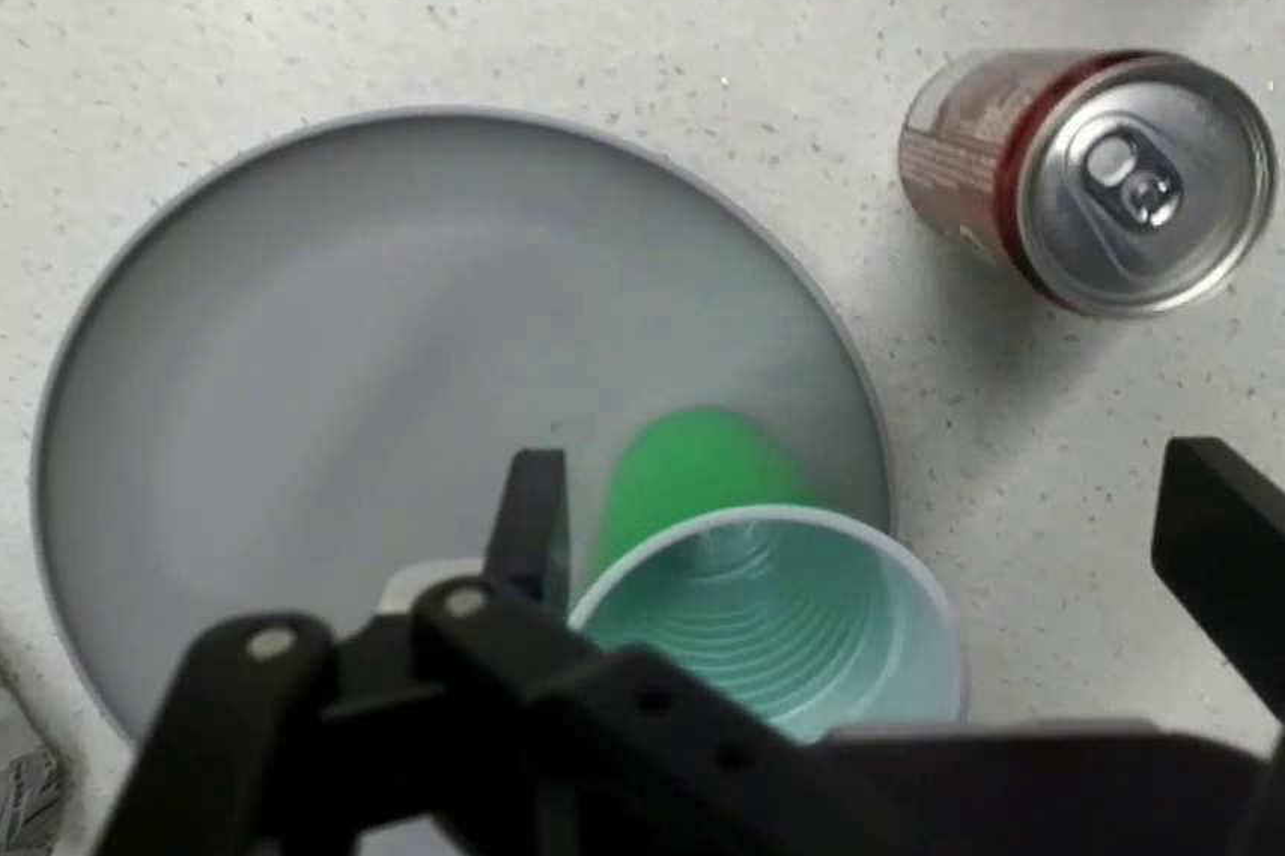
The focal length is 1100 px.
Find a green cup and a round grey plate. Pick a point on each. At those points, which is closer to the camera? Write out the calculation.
Green cup: pixel (703, 464), depth ~ 27.7 cm
Round grey plate: pixel (443, 291), depth ~ 33.1 cm
Depths: 27.7 < 33.1
Closer to the camera: green cup
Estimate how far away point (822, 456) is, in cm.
34.5
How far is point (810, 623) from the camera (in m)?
0.313
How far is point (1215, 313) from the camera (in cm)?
34.4
